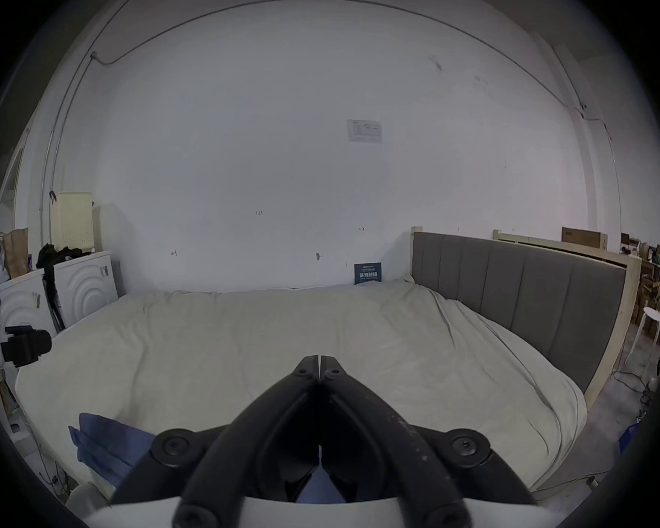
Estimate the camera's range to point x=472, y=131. 119.3 cm
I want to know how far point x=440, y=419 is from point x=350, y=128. 141.9 cm
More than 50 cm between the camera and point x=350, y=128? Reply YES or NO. YES
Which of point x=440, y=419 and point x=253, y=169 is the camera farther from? point x=253, y=169
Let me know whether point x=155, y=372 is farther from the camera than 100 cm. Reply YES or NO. NO
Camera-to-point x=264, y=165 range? 112.2 cm
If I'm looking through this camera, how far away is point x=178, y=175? 105.8 cm
